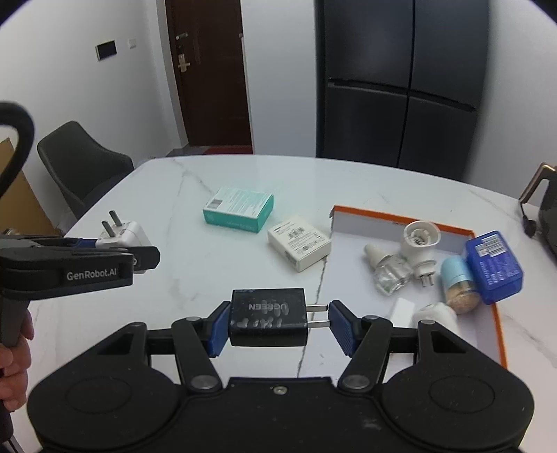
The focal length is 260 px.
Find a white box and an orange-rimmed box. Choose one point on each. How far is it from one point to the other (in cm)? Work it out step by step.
White box: at (295, 238), depth ≈ 35.6 cm
Orange-rimmed box: at (347, 280), depth ≈ 32.8 cm
Difference in the image plane ≈ 8.7 cm
Depth difference = 35.6 - 32.8 = 2.8 cm
Distance = √(difference in the image plane² + depth difference²) = √(8.7² + 2.8²) = 9.1 cm
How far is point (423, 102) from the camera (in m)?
0.976
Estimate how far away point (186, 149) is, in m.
2.328
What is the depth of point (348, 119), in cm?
115.0
